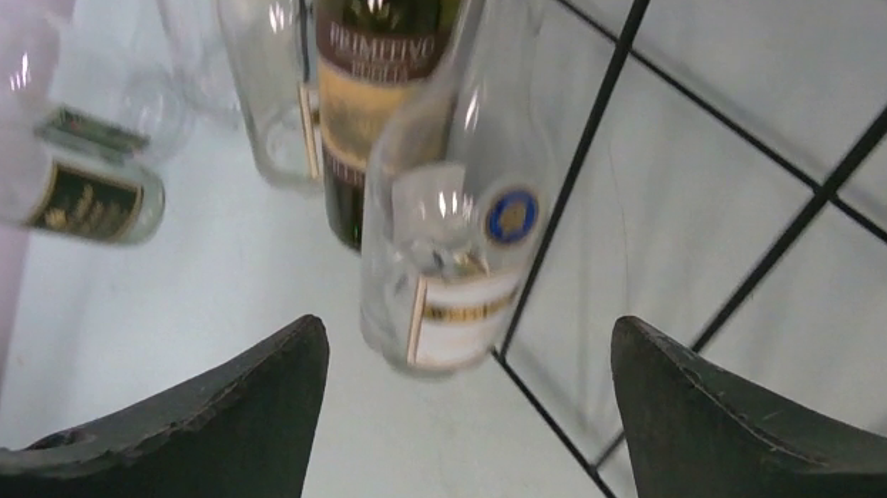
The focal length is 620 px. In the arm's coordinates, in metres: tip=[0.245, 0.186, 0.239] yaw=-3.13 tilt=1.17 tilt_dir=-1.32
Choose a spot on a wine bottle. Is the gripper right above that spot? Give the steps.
Wine bottle: at (462, 165)
Where the gripper would land: (667, 365)
Offset right in the image: about -0.046 m
Offset up in the image: about 0.078 m
Image right, in the arm's axes = (cos(yaw), sin(yaw)) = (cos(-3.13), sin(-3.13)) = (-1.000, -0.012)
Image up, in the arm's axes = (-sin(yaw), cos(yaw)) = (0.012, -1.000)
Move = offset right * image right + offset up * image up = -0.046 * (-1.000, -0.012) + 0.078 * (0.012, -1.000) = (0.047, -0.077) m
New position = tip + move = (0.245, 0.186) + (0.047, -0.077) = (0.292, 0.109) m
Distance to move = sqrt(0.047^2 + (-0.077)^2) = 0.090 m
Lined up (within 0.02 m)? 0.090 >= 0.02, so no
